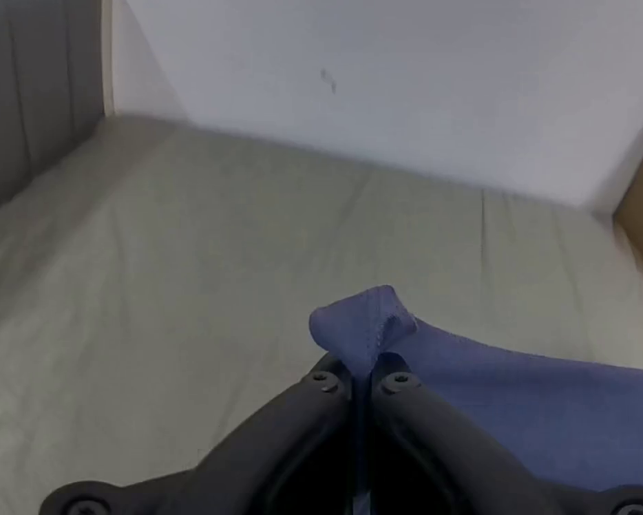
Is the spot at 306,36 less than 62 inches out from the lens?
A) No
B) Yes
B
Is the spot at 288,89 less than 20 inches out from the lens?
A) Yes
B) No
B
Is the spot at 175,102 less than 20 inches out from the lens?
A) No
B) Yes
A
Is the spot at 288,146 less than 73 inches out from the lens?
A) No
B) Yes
B
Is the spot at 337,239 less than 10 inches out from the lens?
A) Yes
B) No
B
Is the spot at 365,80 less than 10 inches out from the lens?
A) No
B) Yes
A
